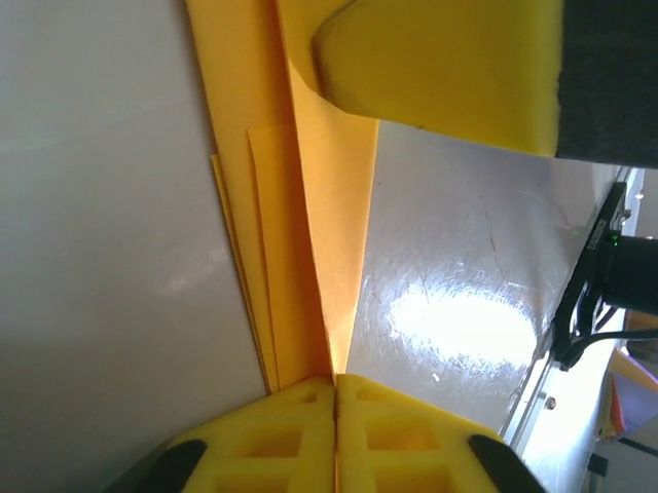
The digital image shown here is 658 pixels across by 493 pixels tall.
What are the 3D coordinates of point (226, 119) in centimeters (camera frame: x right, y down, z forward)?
(-1.7, -2.0, 6.5)

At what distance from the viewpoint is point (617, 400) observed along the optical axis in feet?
2.12

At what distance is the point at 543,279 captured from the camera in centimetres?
24.3

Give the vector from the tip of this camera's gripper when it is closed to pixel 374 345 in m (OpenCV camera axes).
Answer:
(0.011, -0.007, 0.018)

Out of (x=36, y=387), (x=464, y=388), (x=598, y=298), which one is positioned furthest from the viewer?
(x=598, y=298)

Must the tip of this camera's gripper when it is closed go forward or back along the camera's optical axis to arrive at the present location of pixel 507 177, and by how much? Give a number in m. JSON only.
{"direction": "forward", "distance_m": 0.074}

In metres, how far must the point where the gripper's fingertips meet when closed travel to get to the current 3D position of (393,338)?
0.03

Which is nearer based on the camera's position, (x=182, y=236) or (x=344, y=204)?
(x=182, y=236)

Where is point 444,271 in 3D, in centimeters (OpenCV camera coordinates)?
(3.9, 0.9, 13.7)

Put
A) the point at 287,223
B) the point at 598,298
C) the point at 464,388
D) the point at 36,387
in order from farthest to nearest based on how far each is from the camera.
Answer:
the point at 598,298, the point at 464,388, the point at 287,223, the point at 36,387

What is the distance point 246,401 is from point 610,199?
0.42 meters

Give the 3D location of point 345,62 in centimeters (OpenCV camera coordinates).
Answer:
(0.3, -3.2, 6.9)

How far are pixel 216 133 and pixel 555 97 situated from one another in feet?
0.17

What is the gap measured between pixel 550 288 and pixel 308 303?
0.23 meters

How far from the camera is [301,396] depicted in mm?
80

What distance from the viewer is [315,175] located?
79 millimetres

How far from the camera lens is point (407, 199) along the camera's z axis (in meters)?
0.11

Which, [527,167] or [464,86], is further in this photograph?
[527,167]

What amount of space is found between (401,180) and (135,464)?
0.279 ft

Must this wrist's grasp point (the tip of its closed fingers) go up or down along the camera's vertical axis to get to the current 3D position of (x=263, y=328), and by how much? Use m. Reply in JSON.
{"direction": "up", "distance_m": 0.019}

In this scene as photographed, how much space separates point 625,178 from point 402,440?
0.48 meters

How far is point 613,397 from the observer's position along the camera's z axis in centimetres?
64.7

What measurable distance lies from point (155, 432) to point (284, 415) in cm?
2.1

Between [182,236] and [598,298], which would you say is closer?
[182,236]

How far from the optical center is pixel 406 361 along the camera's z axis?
128 mm

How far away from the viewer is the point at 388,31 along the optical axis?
0.207 ft

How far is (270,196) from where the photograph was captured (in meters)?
0.07
